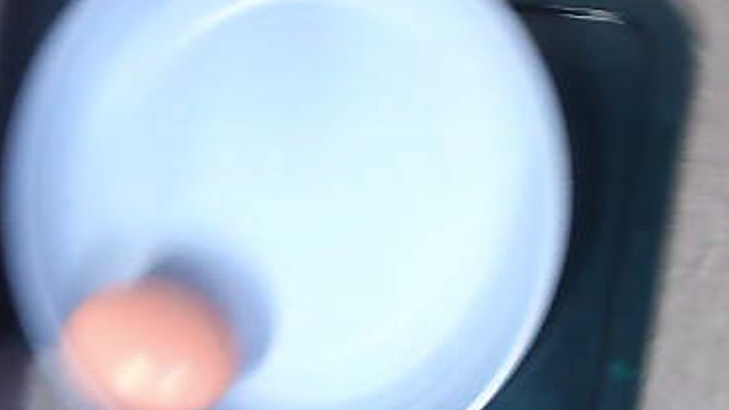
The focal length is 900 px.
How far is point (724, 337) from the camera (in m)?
0.291
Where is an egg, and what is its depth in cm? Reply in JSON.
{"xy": [148, 347], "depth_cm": 29.4}
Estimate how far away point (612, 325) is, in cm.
29.5
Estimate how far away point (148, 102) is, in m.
0.329
